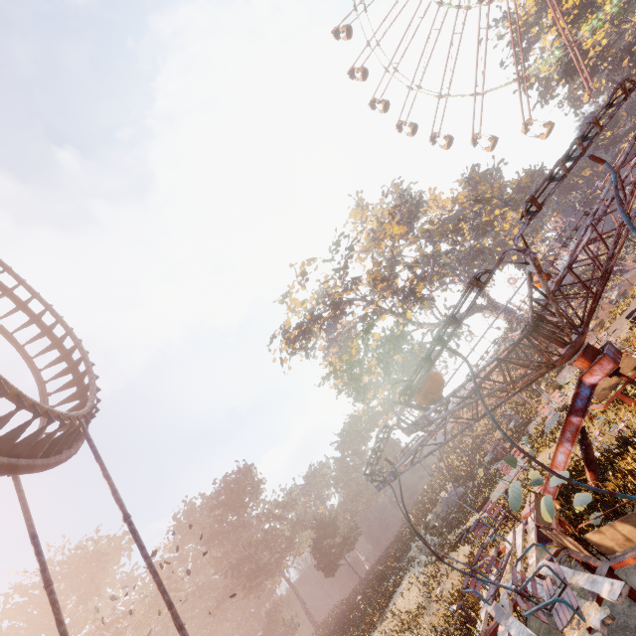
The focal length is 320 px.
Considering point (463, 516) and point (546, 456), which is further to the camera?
point (463, 516)

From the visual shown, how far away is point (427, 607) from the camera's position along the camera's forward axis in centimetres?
1271

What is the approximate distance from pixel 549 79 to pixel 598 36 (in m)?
39.0

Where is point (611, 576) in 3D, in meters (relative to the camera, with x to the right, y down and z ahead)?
(4.21, 3.71, 4.56)

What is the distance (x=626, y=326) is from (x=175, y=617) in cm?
2369

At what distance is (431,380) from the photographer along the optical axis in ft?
15.3

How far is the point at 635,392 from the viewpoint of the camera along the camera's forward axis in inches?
368

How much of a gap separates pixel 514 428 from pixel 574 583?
80.3ft

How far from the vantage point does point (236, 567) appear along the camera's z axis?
45062mm

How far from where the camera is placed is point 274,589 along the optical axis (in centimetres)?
6394

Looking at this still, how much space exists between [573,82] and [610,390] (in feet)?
269

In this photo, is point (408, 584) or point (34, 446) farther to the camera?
point (408, 584)

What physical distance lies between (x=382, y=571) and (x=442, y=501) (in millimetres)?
8250

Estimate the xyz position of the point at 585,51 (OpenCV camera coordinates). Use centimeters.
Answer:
(3027, -3015, 3594)

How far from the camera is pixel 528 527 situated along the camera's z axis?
785cm

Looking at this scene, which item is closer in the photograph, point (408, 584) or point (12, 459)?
point (12, 459)

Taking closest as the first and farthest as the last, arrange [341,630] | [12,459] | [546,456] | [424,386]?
1. [424,386]
2. [12,459]
3. [546,456]
4. [341,630]

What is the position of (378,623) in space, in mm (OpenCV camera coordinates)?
(3057, 15540, 16172)

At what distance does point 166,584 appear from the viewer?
49.2m

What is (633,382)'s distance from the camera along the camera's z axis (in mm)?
6312

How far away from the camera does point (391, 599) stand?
1745cm

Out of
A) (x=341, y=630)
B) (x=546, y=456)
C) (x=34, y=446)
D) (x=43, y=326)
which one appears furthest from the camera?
(x=341, y=630)

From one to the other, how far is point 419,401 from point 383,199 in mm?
46240
